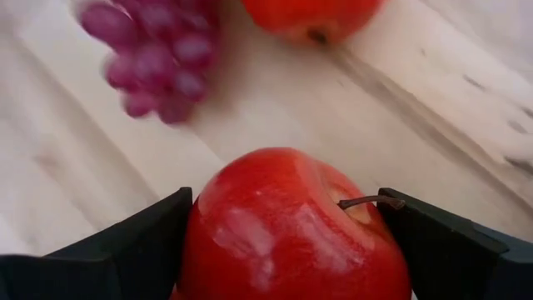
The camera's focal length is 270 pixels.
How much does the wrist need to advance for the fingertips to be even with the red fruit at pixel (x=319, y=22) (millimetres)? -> 29 millimetres forward.
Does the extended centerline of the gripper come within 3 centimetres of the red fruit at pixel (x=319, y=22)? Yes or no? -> No
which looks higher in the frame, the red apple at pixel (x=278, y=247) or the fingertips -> The fingertips.
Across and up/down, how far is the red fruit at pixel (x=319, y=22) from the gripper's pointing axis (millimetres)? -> 12 millimetres right, then 67 millimetres up.
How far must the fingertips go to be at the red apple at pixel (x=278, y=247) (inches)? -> About 1.6 inches.
